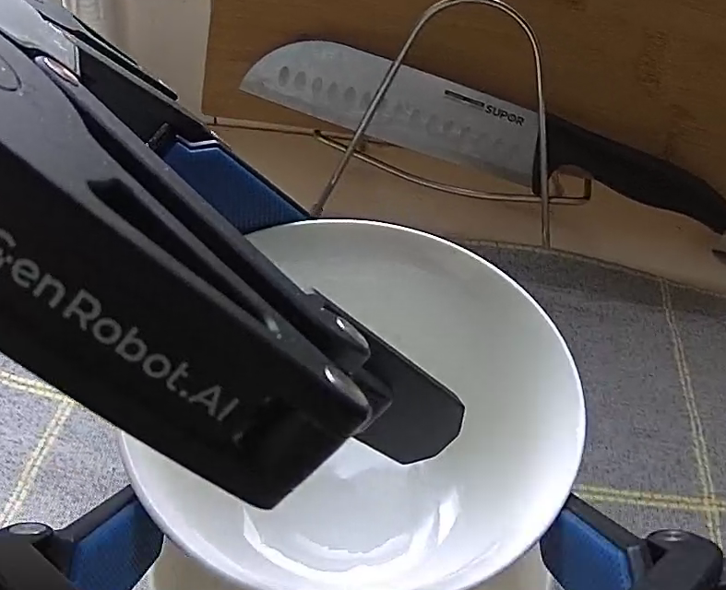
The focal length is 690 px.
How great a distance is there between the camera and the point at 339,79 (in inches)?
14.75

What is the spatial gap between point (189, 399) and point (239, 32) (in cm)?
35.1

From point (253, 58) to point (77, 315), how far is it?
13.81 inches

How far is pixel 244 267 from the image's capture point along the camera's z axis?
0.302 feet

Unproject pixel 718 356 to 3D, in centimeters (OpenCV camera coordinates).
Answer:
(20.1, 3.2, 35.1)

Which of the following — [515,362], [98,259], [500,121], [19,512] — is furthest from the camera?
[500,121]

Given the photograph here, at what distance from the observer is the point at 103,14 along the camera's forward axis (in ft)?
1.24

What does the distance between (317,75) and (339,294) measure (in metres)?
0.24

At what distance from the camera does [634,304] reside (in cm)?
37.7

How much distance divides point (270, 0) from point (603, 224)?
0.26m

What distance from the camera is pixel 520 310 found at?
6.27 inches

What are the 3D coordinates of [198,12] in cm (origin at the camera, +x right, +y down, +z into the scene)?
(-11.5, -20.2, 45.0)

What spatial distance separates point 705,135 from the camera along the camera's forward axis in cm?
36.4

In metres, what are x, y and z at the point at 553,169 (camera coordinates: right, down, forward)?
(0.106, -0.071, 0.371)

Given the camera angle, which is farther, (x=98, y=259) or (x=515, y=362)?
(x=515, y=362)

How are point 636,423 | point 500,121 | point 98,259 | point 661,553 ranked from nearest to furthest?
point 98,259 → point 661,553 → point 636,423 → point 500,121

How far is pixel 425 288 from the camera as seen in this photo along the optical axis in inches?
6.78

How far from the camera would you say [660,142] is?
36.9cm

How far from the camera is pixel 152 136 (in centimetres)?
16.4

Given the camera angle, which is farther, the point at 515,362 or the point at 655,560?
the point at 515,362

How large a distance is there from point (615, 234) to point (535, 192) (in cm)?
8.4

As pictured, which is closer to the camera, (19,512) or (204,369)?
(204,369)
